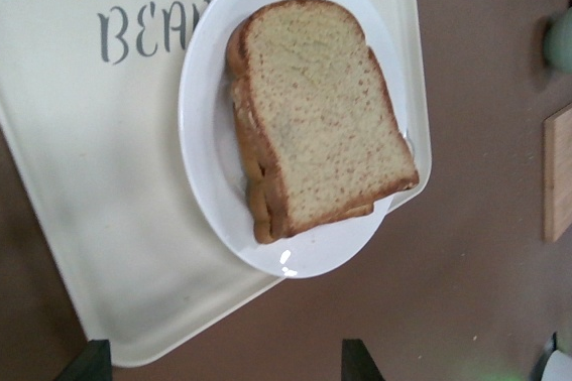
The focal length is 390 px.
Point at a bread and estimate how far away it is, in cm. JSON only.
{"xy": [324, 149], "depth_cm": 24.3}
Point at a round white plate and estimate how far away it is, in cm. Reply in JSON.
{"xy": [315, 251], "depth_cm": 30.0}
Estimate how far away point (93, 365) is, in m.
0.134
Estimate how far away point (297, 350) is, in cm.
33.3
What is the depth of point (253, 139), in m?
0.237
